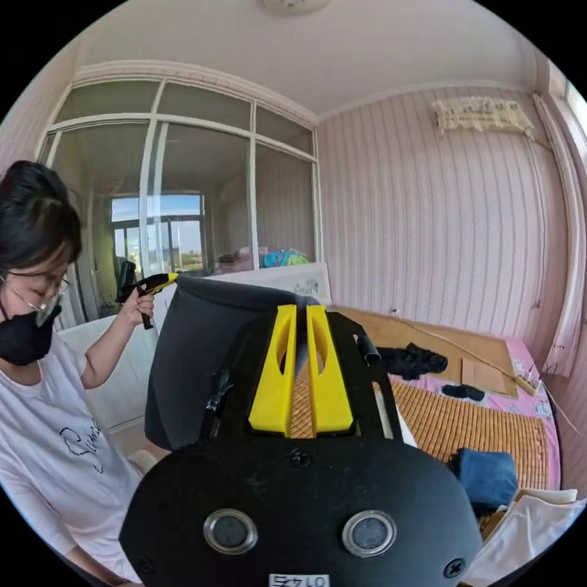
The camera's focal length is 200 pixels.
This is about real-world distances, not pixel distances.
Query: What is the Euclidean distance between pixel (x=416, y=426) and pixel (x=296, y=192)? No need to be exact. Answer in a sentence.
Result: The real-world distance between pixel (x=416, y=426) and pixel (x=296, y=192) is approximately 231 centimetres.
Query: Estimate how far from the lens pixel (x=337, y=387) is. No need to be exact. Tell me briefly.
Result: Pixel (x=337, y=387) appears at a camera distance of 7 centimetres.
Query: What distance separates pixel (x=201, y=189) from the camera? No need to be exact. Tell me briefly.
Result: Pixel (x=201, y=189) has a depth from the camera of 142 centimetres.
Query: distance camera pixel (x=205, y=210)
No need to be exact. Answer in a sentence.
Result: The estimated depth of pixel (x=205, y=210) from the camera is 150 centimetres.
Query: Tell me the distance between the camera and pixel (x=452, y=295). No need to be exact. Answer in a sentence.
Result: Seen from the camera, pixel (x=452, y=295) lies at a depth of 140 centimetres.
Query: In this picture, how far from the camera is pixel (x=416, y=426)? No need to be exact. Tell me briefly.
Result: The camera is separated from pixel (x=416, y=426) by 58 centimetres.
Query: For the log: distance between pixel (x=205, y=210) and pixel (x=312, y=145)? No need to be exact. Answer in a sentence.
Result: The segment joining pixel (x=205, y=210) and pixel (x=312, y=145) has a length of 154 centimetres.
Query: How far is pixel (x=296, y=192) from me, looking through this camera? No need to be exact. Tell me briefly.
Result: The distance from the camera to pixel (x=296, y=192) is 209 centimetres.
